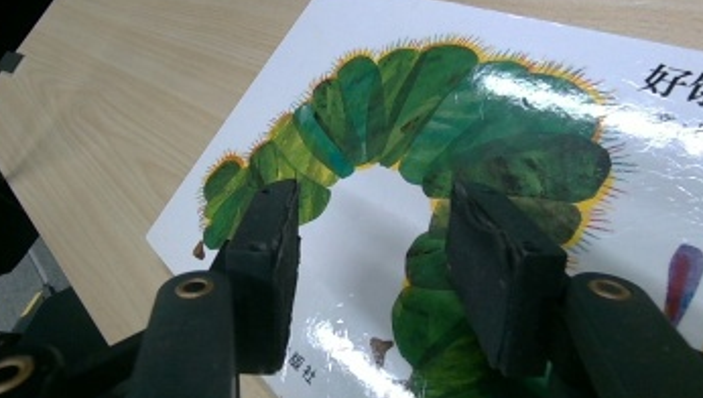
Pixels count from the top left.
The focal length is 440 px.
In camera coordinates, the caterpillar book seen at (x=515, y=124) has a depth of 0.119 m.
The range from the camera to pixel (x=104, y=394) is 0.061 m.
In camera coordinates, pixel (x=114, y=21) has a depth of 0.307 m.
Of pixel (x=472, y=5) and pixel (x=622, y=80), the lower depth value goes to pixel (x=622, y=80).
In the real scene, the caterpillar book seen at (x=515, y=124) and pixel (x=210, y=57) are separated by 0.167 m, point to point.
